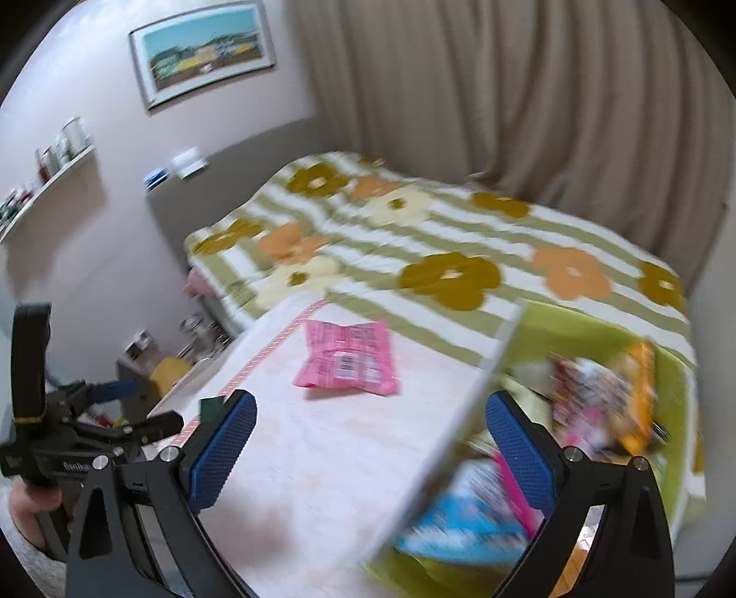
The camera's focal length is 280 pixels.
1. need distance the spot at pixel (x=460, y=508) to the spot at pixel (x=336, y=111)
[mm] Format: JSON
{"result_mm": 1837}
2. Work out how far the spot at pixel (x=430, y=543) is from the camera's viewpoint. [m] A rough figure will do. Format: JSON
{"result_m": 0.17}
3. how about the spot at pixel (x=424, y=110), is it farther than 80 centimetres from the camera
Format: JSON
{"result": true}
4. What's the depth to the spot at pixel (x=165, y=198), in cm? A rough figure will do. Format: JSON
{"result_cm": 97}
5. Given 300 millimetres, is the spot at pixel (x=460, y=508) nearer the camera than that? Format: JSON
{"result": true}
